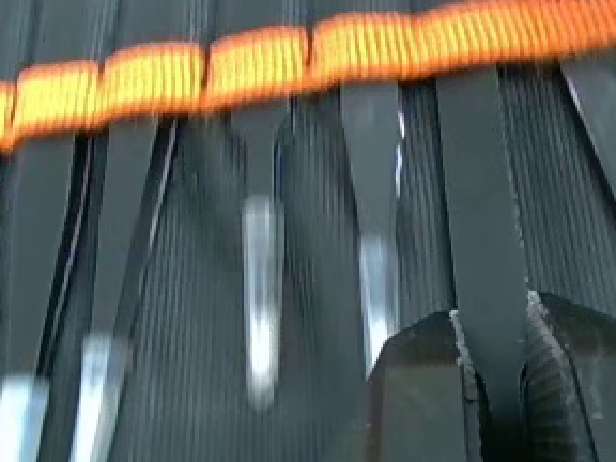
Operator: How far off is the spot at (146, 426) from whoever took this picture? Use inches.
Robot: 4.5
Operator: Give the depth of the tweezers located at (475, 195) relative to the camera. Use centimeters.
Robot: 10.9
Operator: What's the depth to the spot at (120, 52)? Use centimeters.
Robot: 13.6
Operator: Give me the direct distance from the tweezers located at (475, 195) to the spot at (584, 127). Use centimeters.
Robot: 2.0
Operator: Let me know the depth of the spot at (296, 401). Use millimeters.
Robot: 111
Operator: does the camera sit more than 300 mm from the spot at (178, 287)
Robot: No
